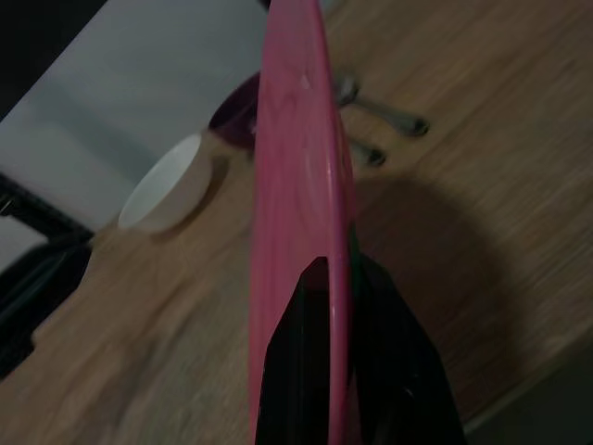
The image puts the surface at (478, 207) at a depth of 193 mm.
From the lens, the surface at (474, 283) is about 169 mm away.
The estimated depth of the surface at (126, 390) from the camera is 309 mm.
